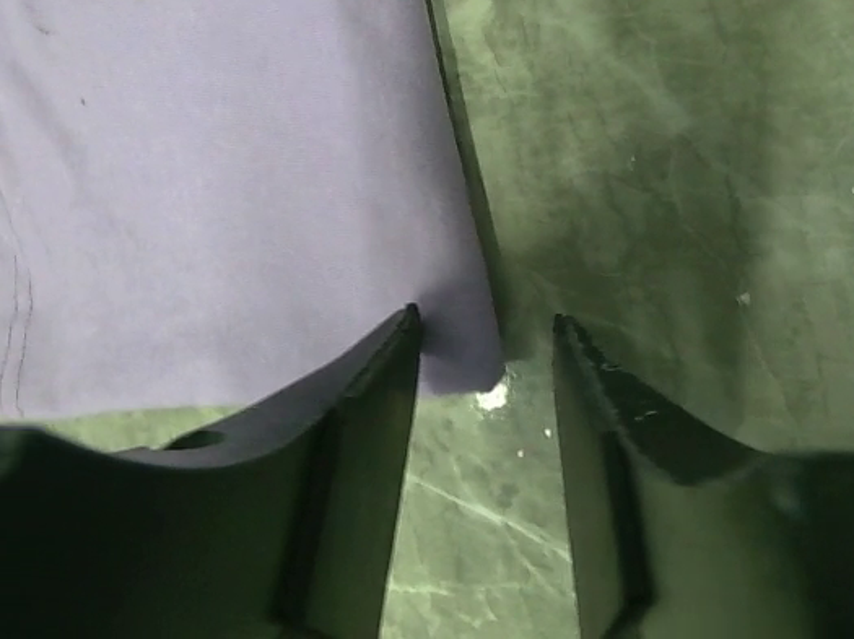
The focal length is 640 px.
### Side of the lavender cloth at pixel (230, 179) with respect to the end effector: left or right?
Left

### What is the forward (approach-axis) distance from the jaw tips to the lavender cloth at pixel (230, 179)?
53 millimeters

